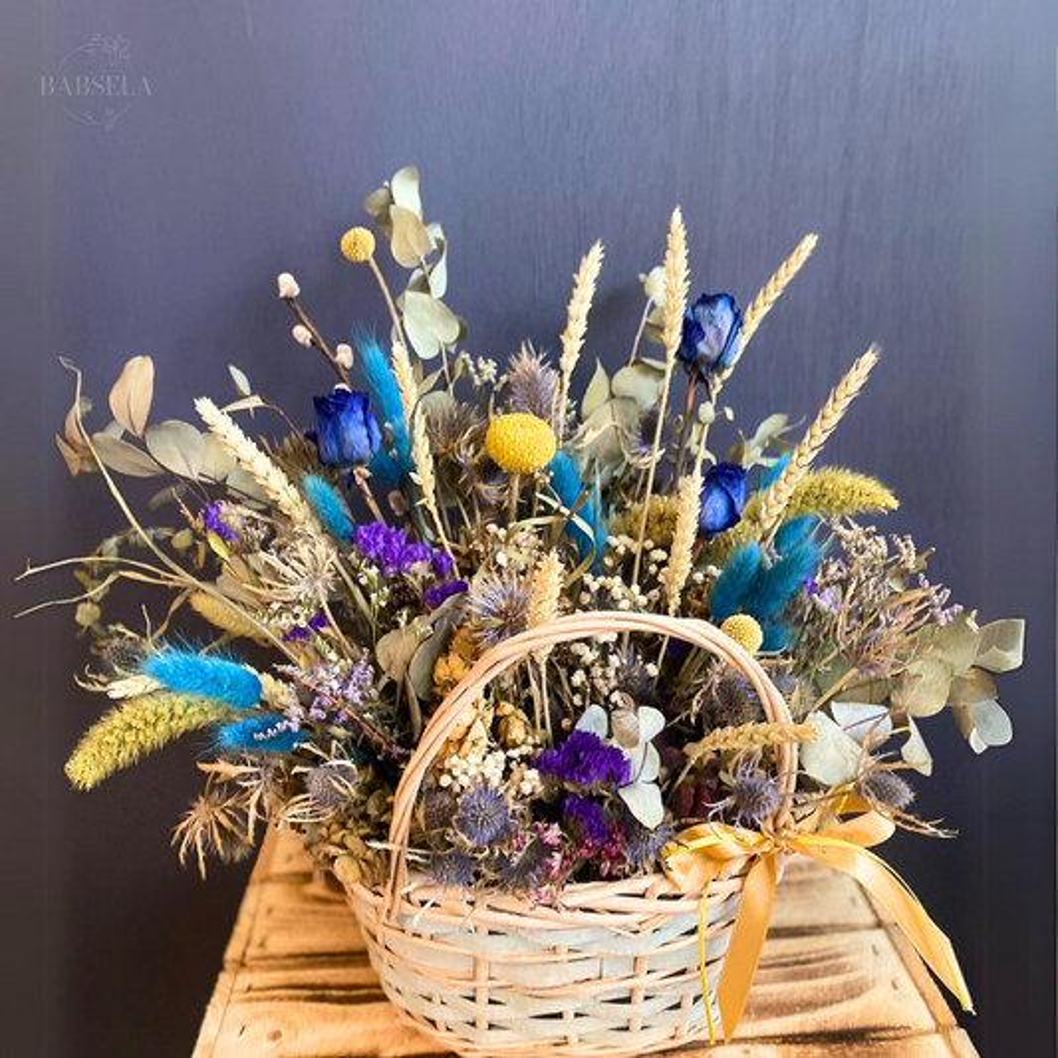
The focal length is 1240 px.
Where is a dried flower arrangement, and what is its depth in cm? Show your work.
Position in the image: (507, 566)
Opposite edges: (46, 566), (991, 685)
Size in pixels = √((991 - 46)² + (685 - 566)²) = 952 px
Real size ≈ 44.5 cm
Depth = focal length × real size / size in pixels = 1240 × 44.5 / 952 = 58.0 cm
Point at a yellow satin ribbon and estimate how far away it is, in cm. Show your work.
Position in the image: (761, 886)
Opposite edges: (665, 870), (924, 910)
Size in pixels = √((924 - 665)² + (910 - 870)²) = 262 px
Real size ≈ 11.8 cm
Depth = focal length × real size / size in pixels = 1240 × 11.8 / 262 = 55.8 cm
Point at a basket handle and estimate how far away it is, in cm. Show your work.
Position in the image: (552, 638)
Opposite edges: (409, 761), (743, 650)
Size in pixels = √((743 - 409)² + (761 - 650)²) = 352 px
Real size ≈ 14.5 cm
Depth = focal length × real size / size in pixels = 1240 × 14.5 / 352 = 51.1 cm
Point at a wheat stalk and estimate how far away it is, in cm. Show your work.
Position in the image: (671, 350)
Opposite edges: (636, 580), (679, 211)
Size in pixels = √((679 - 636)² + (580 - 211)²) = 371 px
Real size ≈ 16.7 cm
Depth = focal length × real size / size in pixels = 1240 × 16.7 / 371 = 55.8 cm
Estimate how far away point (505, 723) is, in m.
0.565
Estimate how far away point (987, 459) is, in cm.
76.3
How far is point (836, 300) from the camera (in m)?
0.749
